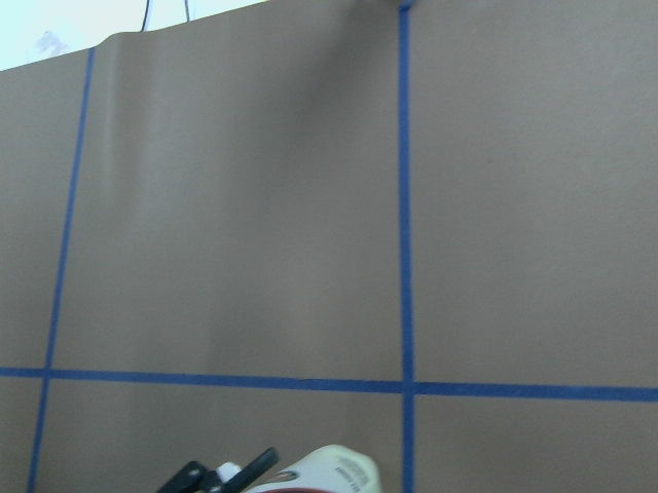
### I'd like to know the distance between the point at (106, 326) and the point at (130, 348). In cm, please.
4.1

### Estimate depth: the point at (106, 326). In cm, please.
51.1

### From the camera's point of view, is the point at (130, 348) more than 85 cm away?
no

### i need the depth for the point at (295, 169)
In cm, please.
47.0

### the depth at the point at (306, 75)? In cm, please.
48.6

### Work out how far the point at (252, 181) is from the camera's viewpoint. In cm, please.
48.4

